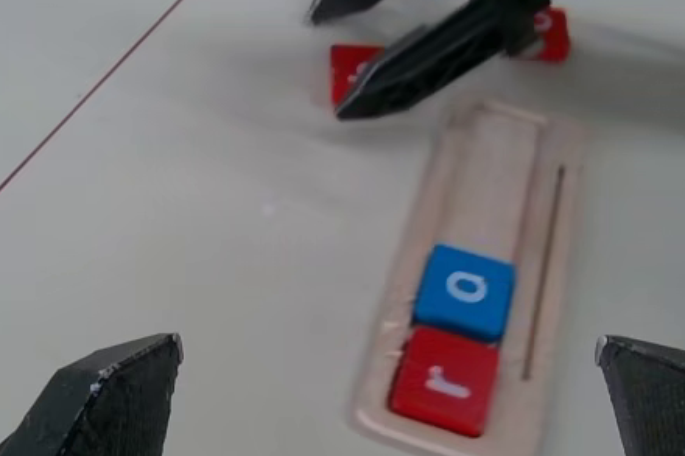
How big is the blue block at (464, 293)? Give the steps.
Actual size ≈ 3.0 cm
Edge pixels: (423, 281), (509, 306)
Size in the image = sqrt((509 - 423)^2 + (306 - 281)^2) = 90 px
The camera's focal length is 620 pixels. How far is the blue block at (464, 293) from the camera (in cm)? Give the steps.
Distance from the camera = focal length * actual size / size in the image = 620 * 3.0 / 90 = 20.7 cm
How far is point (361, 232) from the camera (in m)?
0.231
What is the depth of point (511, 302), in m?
0.212
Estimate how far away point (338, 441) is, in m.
0.188
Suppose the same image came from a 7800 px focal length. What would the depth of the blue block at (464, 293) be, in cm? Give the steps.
Distance from the camera = focal length * actual size / size in the image = 7800 * 3.0 / 90 = 260.0 cm
